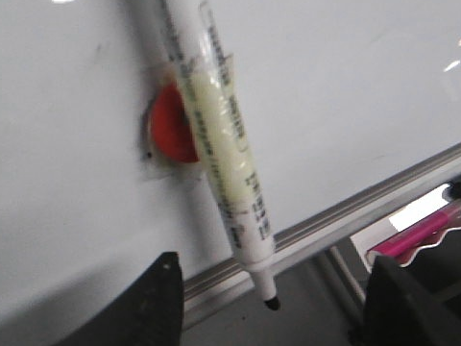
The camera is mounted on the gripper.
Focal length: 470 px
Q: What's the lateral misalignment of the whiteboard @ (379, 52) relative to the jaws in metres? Roughly is fine.
A: 0.04 m to the right or so.
Q: up or down in the cam view to aim at the whiteboard
A: Up.
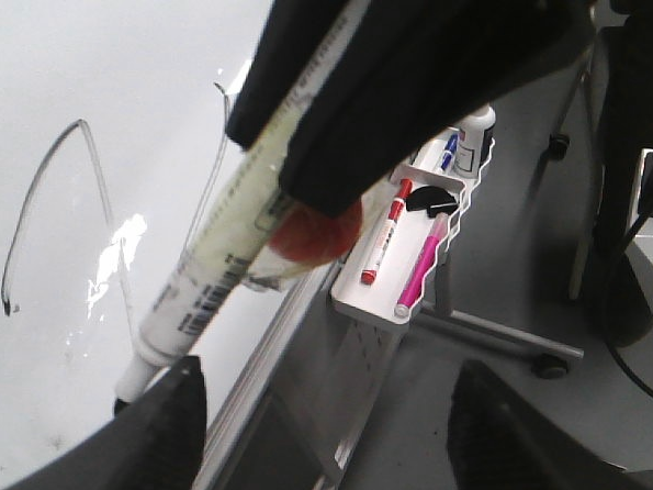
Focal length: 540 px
Q: What's the lateral misalignment of the whiteboard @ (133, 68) relative to the jaws in metres? Roughly is fine.
A: 0.12 m to the left or so.
Q: up or down in the cam view to aim at the whiteboard
A: Up.
